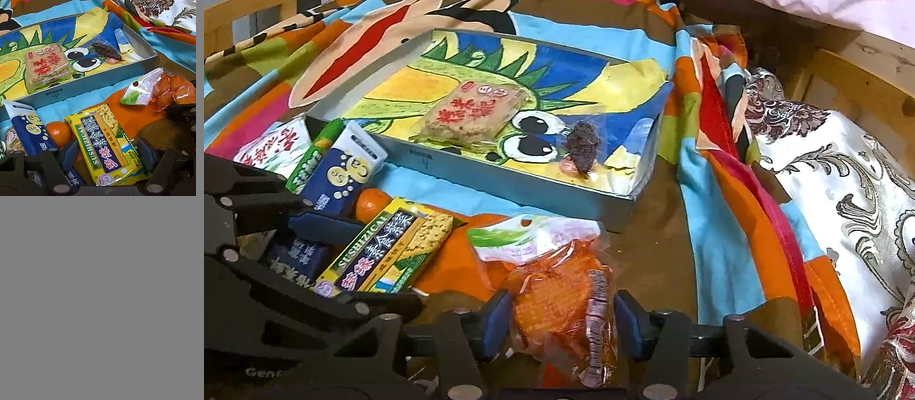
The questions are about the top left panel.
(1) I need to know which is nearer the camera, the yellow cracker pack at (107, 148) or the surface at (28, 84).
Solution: The yellow cracker pack at (107, 148).
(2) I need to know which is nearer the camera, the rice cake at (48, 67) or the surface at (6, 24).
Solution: The rice cake at (48, 67).
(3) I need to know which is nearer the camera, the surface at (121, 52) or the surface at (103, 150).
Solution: The surface at (103, 150).
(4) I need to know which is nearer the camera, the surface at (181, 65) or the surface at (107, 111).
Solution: The surface at (107, 111).
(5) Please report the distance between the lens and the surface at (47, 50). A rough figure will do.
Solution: About 288 millimetres.
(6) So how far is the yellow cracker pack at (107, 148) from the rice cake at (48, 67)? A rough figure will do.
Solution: About 170 millimetres.
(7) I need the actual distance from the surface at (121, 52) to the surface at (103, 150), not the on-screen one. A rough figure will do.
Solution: About 204 millimetres.
